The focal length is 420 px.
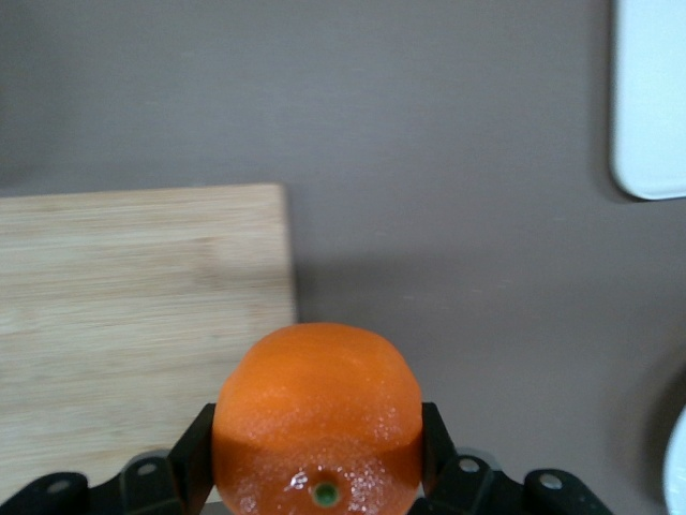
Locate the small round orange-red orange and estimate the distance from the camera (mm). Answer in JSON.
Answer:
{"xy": [316, 420], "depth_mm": 122}

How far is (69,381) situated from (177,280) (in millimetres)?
106

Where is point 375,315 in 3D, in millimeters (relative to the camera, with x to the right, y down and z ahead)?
(23, 42, 322)

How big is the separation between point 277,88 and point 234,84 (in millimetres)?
29

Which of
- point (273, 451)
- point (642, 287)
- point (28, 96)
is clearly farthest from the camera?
point (642, 287)

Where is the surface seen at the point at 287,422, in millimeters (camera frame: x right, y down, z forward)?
(-17, 47, 122)

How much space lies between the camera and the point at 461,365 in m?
0.337

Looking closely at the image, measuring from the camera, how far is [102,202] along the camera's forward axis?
0.904ft

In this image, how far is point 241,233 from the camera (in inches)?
11.35

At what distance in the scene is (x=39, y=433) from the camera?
29.4cm

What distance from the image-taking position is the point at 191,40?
0.908ft

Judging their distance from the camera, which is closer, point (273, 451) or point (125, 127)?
point (273, 451)

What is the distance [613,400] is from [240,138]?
37.7cm

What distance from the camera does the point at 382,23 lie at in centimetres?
28.9

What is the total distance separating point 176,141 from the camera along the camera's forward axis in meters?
0.286

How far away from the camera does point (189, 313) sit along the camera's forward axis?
29.3 centimetres

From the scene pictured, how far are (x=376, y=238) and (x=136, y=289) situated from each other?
17.4cm

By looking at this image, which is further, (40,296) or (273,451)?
(40,296)
